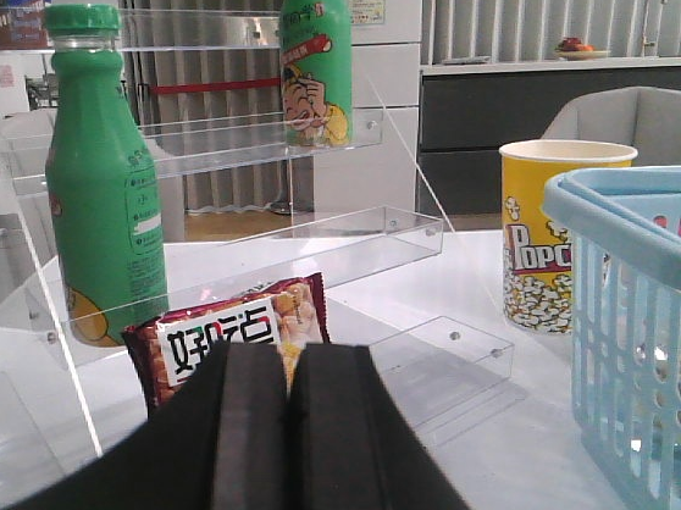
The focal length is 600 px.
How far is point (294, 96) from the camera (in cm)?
53.5
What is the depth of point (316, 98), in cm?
52.8
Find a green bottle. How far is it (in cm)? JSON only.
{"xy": [101, 179], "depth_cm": 34.9}
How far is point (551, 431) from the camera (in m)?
0.45
